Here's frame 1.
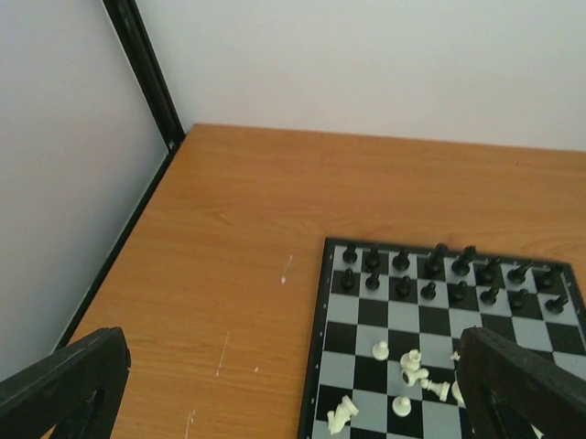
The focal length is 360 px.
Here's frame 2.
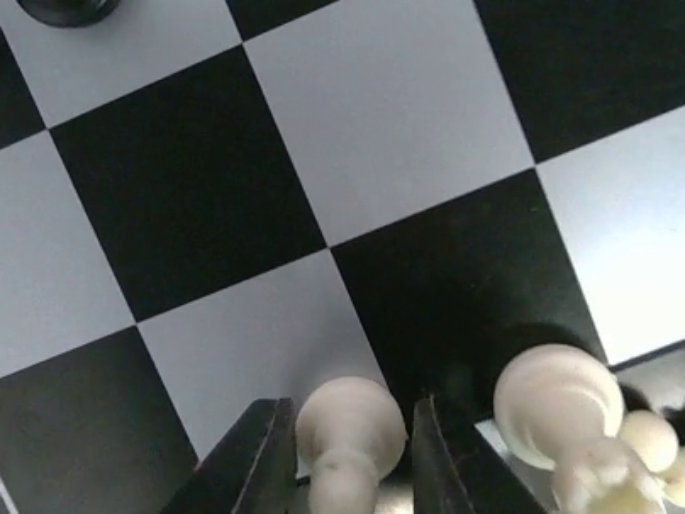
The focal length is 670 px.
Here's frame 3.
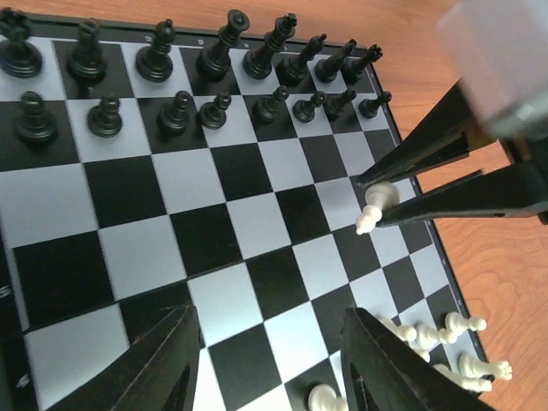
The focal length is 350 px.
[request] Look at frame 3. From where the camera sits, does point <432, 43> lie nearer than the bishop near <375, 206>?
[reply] no
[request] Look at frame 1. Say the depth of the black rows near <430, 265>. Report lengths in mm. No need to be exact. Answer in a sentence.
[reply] I'd say 406 mm.
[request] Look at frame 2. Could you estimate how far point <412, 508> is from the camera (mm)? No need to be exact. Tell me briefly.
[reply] Depth: 104 mm.
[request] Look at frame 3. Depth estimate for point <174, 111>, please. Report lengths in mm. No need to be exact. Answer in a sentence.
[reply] That's 170 mm.
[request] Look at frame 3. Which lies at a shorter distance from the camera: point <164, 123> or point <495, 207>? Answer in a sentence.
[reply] Point <495, 207> is closer to the camera.
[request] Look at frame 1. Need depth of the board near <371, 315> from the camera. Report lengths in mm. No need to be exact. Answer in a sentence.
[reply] It's about 381 mm away.
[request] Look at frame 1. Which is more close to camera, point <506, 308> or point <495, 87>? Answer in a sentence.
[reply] It's point <506, 308>.
